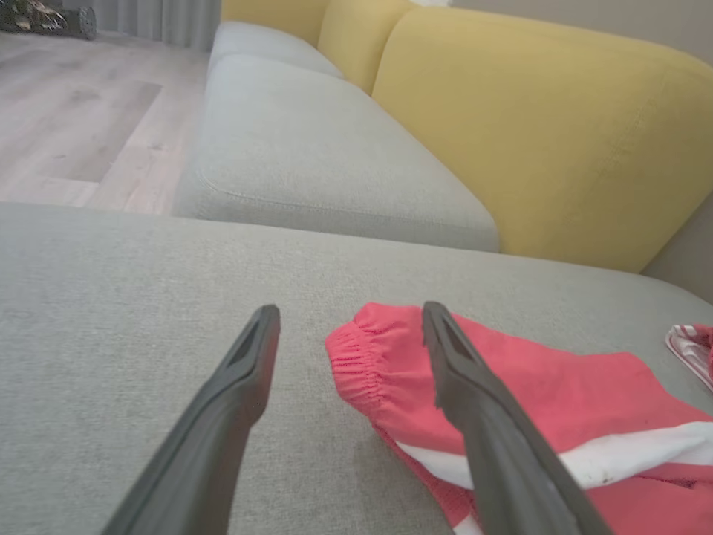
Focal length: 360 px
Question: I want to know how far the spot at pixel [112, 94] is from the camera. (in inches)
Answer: The depth is 64.7 in.

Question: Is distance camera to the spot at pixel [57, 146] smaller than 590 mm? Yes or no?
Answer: no

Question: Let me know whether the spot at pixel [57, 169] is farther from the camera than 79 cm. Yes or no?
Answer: yes

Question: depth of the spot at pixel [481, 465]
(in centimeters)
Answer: Maybe 6.8 cm.

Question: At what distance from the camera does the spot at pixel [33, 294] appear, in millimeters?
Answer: Looks like 228 mm.

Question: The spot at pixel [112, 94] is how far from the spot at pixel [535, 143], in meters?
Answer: 1.830 m or so.

